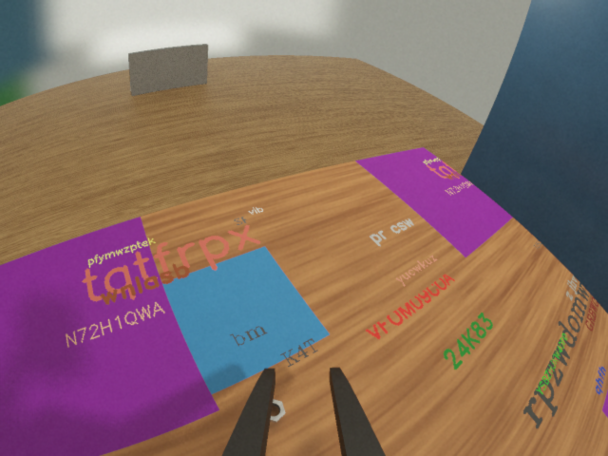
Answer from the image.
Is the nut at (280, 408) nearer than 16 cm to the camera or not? yes
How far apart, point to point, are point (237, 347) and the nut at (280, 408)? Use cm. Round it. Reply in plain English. Estimated: 4 cm.
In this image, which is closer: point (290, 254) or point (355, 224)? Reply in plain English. Should be point (290, 254).
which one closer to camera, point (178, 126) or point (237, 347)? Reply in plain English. Point (237, 347) is closer.
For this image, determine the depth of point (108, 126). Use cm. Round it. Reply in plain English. I'd estimate 206 cm.
